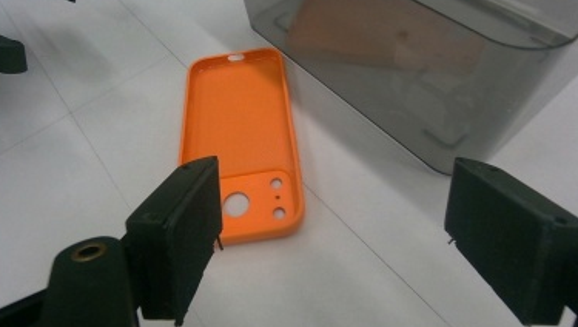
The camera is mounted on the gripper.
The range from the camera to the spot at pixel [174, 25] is 31.0 cm.
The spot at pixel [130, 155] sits 24.0 cm from the camera.
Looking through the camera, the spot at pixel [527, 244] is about 6.7 cm away.
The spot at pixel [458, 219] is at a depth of 9.1 cm.
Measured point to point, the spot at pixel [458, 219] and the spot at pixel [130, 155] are 21.8 cm apart.
